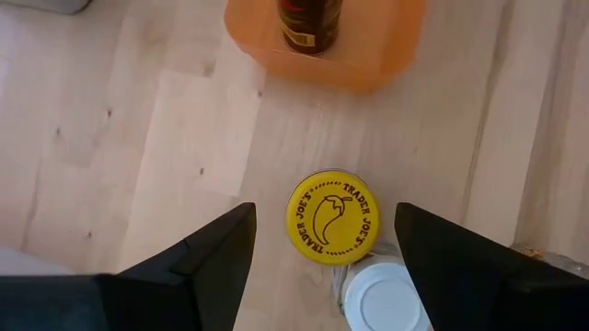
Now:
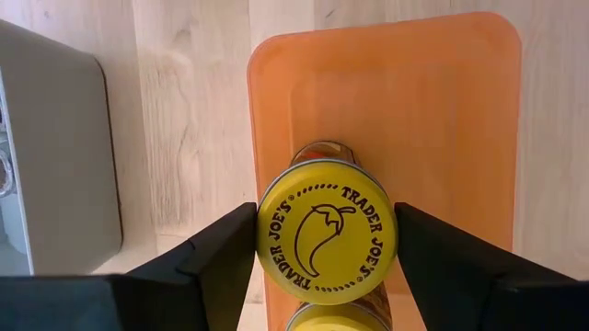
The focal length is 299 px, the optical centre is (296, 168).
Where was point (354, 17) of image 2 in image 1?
out of view
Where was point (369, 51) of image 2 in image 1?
out of view
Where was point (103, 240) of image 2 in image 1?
out of view
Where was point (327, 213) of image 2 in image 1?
moved
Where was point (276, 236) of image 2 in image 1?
moved
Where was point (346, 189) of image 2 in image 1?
moved
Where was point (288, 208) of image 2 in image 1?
moved
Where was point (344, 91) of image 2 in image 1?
out of view
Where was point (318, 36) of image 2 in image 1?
out of view
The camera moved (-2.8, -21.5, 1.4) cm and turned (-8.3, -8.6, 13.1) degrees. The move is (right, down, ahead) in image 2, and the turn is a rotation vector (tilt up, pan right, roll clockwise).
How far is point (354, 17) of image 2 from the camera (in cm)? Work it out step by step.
In image 1: out of view, so can't triangulate
Depth by eye ≈ 20.0 cm
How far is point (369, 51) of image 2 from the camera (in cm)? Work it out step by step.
In image 1: out of view, so can't triangulate
Depth by eye ≈ 20.1 cm
